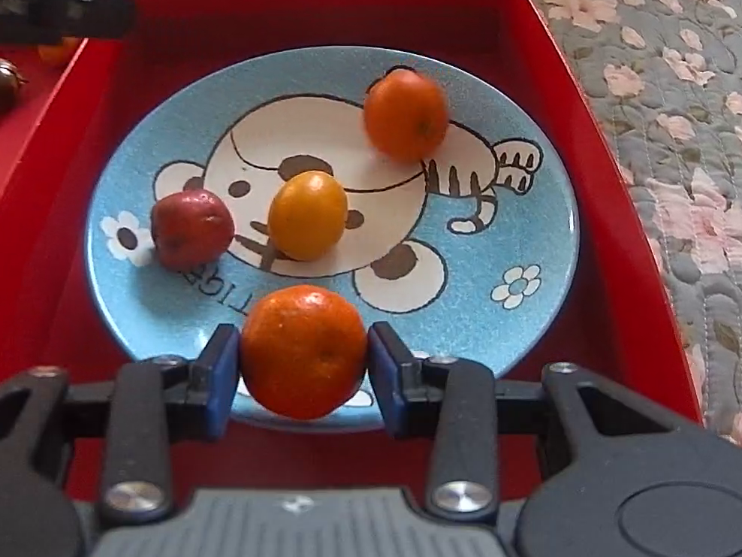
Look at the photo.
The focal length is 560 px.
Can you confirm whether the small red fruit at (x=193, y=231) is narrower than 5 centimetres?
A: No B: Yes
B
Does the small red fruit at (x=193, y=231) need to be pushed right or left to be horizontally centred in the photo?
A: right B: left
A
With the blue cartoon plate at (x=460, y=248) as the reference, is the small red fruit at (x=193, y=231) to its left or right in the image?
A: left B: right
A
